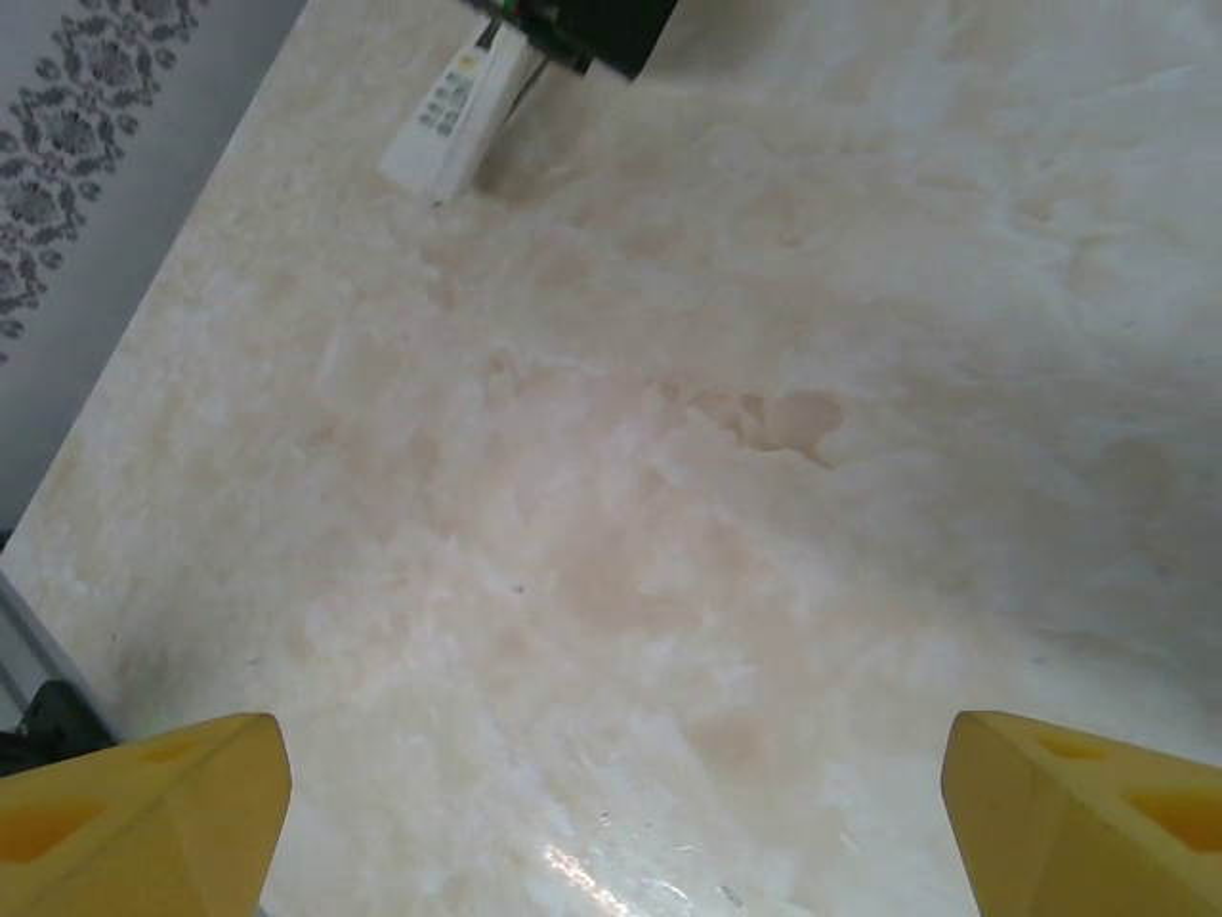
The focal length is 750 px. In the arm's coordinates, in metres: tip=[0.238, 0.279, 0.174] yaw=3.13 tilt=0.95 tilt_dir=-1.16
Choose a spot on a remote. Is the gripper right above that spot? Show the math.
Remote: at (436, 130)
Spot straight below the gripper: (882, 760)
Gap right in the image: about -0.189 m
Gap up in the image: about 0.326 m
Image right, in the arm's axes = (cos(yaw), sin(yaw)) = (cos(3.13), sin(3.13)) = (-1.000, 0.012)
Image up, in the arm's axes = (-sin(yaw), cos(yaw)) = (-0.012, -1.000)
Move = gap right * image right + gap up * image up = -0.189 * (-1.000, 0.012) + 0.326 * (-0.012, -1.000) = (0.185, -0.328) m
New position = tip + move = (0.238, 0.279) + (0.185, -0.328) = (0.423, -0.049) m
Length of the move = sqrt(0.185^2 + (-0.328)^2) = 0.377 m
Lined up (within 0.02 m)? 0.377 >= 0.02, so no
